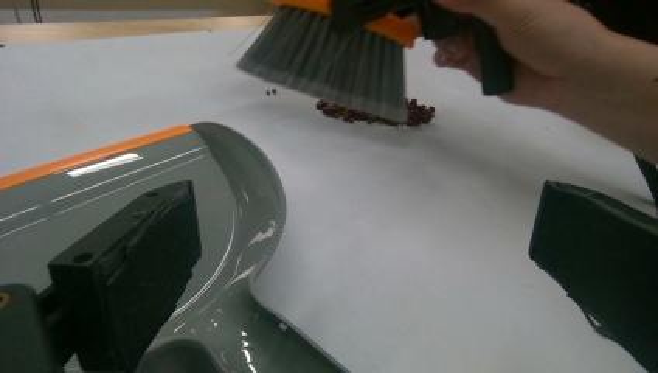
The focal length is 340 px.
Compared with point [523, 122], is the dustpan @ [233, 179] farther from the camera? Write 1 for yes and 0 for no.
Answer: 0
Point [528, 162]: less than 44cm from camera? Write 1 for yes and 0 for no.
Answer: 1
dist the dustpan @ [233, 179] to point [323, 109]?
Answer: They're about 14.1cm apart.
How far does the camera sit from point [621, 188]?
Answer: Estimated at 33.9cm.
